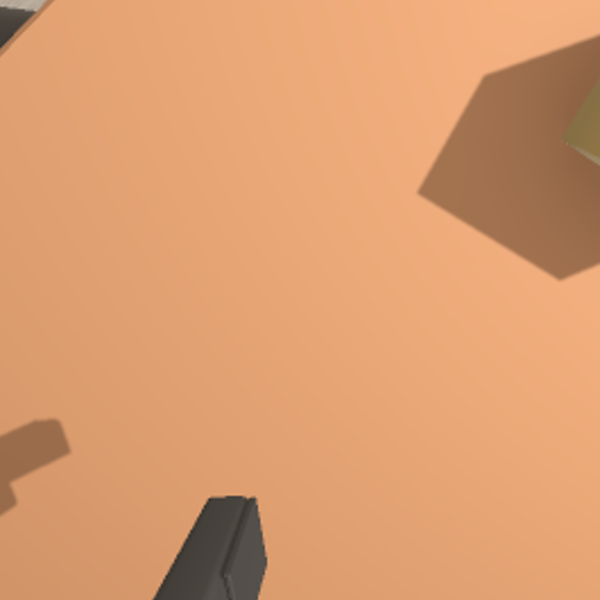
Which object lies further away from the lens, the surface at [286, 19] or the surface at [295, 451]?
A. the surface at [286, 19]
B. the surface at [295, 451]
B.
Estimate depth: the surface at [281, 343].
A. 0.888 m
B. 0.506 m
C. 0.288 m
C.
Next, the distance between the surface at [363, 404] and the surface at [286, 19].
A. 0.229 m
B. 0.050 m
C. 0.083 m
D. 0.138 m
D.
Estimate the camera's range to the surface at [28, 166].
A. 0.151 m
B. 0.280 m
B.
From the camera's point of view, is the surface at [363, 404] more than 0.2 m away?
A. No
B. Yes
B.
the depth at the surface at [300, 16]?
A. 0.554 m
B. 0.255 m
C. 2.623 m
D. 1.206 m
B.
